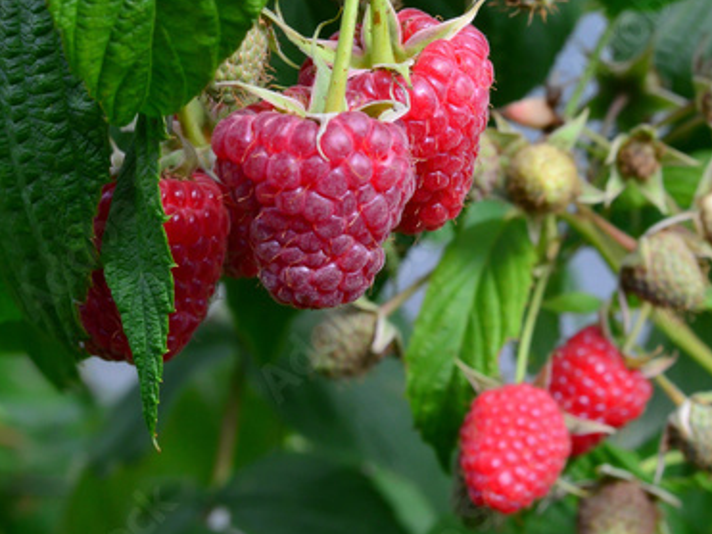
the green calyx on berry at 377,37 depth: 18 centimetres
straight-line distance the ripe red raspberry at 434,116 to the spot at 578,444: 8 centimetres
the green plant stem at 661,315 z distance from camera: 27 centimetres
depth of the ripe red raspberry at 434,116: 18 centimetres
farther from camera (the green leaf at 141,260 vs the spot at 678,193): the spot at 678,193
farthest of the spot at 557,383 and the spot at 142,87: the spot at 557,383
